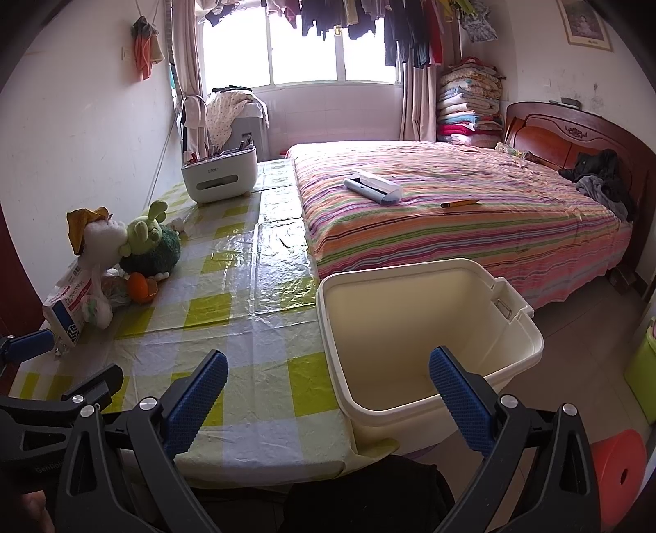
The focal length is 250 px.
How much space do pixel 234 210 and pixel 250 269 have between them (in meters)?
0.28

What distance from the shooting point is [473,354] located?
0.963 ft

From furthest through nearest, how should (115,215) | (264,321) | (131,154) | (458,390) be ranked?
(131,154)
(115,215)
(264,321)
(458,390)

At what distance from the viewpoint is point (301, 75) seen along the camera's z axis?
6.880 feet

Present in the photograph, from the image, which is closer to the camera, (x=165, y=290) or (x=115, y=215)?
(x=165, y=290)

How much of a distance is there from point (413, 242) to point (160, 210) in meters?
0.41

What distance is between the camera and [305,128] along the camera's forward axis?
7.965 ft

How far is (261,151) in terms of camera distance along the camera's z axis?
203.2cm

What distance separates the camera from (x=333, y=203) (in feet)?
1.65

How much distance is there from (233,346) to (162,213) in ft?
0.79

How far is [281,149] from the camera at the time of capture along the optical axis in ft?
8.21

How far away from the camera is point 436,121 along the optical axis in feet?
7.33

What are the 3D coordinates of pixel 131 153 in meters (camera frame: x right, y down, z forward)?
(-0.954, -0.607, 0.826)

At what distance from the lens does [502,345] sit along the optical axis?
0.790 ft

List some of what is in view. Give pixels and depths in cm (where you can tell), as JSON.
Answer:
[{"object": "red stool", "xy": [615, 471]}, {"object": "crumpled white wrapper ball", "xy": [98, 310]}, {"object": "orange peel", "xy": [141, 287], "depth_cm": 26.6}, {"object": "striped bed", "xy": [451, 213], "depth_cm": 44.4}, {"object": "cream bin", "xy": [422, 328], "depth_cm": 32.9}]

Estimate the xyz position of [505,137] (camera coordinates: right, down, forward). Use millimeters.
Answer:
(1747, -1385, 1733)

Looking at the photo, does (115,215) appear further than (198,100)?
No

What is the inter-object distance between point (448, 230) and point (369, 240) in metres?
0.17
